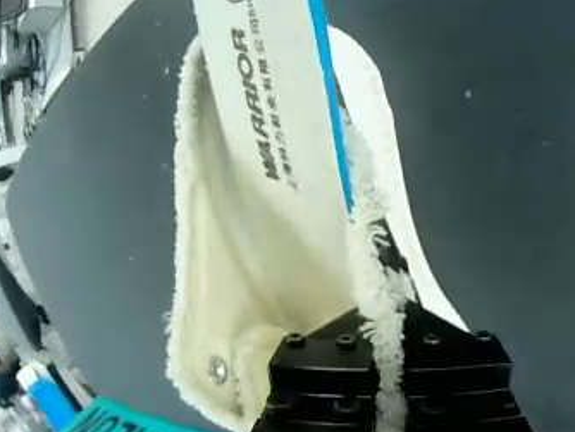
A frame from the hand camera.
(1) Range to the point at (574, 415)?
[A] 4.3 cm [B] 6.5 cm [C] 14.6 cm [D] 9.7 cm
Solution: [C] 14.6 cm
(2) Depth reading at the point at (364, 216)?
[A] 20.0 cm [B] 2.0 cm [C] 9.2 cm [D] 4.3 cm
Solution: [C] 9.2 cm
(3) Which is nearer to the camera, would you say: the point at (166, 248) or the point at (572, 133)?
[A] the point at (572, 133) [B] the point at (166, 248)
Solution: [A] the point at (572, 133)
